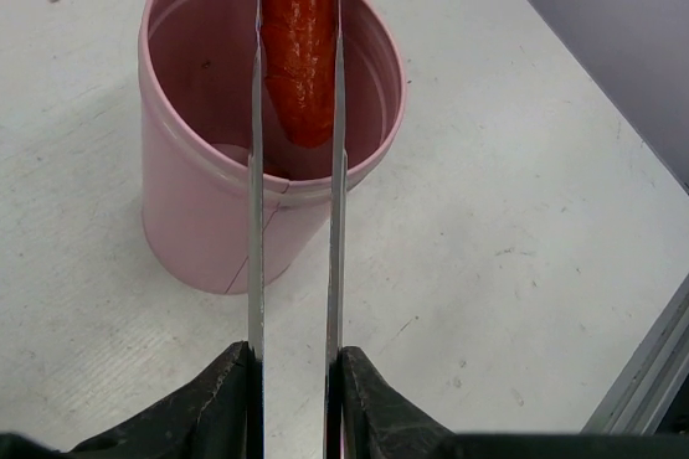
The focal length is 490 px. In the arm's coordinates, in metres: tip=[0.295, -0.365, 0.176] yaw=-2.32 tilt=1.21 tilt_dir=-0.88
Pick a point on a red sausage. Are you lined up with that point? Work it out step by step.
Red sausage: at (297, 30)
Going straight down, the gripper lands at: (216, 404)
Error right in the picture: about -0.012 m (as if seen from straight overhead; perspective puts the point's pixel right of the landing spot)
Error up in the picture: about 0.094 m
Picture right, in the arm's axes = (cos(yaw), sin(yaw)) = (cos(-2.32), sin(-2.32)) = (-0.681, -0.732)
Picture up, in the arm's axes = (-sin(yaw), cos(yaw)) = (0.732, -0.681)
Move = error right * picture right + error up * picture up = -0.012 * (-0.681, -0.732) + 0.094 * (0.732, -0.681) = (0.077, -0.055) m
Target = tip + move = (0.295, -0.365) + (0.077, -0.055) = (0.372, -0.420) m
Distance to move = sqrt(0.077^2 + (-0.055)^2) = 0.095 m
Lined up (within 0.02 m)? 0.095 >= 0.02, so no
